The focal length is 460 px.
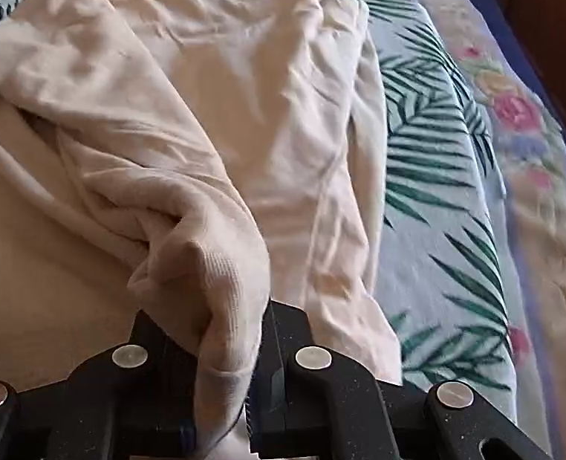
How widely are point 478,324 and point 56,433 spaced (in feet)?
0.599

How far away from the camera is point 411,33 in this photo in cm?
34.4

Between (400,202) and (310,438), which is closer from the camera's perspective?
(310,438)

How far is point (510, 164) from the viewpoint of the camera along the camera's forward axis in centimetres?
62.7

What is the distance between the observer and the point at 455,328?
0.635 ft

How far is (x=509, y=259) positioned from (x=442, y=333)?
1.247ft

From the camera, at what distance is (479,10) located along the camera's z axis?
40.69 inches

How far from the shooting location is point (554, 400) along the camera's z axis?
1.301 ft

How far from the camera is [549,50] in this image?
138.5cm

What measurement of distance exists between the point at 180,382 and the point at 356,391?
30mm

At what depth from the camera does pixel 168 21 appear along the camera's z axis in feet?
0.975

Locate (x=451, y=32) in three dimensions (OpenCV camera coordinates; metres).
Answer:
(0.387, -0.419, 0.910)

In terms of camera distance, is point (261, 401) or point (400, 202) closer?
point (261, 401)

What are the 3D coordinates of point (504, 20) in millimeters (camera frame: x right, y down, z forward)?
(606, -517, 1026)

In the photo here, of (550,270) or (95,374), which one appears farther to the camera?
(550,270)

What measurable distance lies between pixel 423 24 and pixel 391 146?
0.172 meters

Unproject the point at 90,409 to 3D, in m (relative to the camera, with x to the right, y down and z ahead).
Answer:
(-0.030, 0.030, 0.066)

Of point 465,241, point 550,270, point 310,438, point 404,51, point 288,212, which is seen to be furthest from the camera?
point 550,270

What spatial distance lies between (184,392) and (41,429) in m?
0.026

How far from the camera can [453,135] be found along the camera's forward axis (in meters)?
0.269

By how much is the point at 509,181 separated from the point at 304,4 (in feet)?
1.468

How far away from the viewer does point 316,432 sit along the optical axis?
71 mm

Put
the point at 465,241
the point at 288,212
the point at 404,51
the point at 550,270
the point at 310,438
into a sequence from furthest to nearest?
the point at 550,270, the point at 404,51, the point at 465,241, the point at 288,212, the point at 310,438
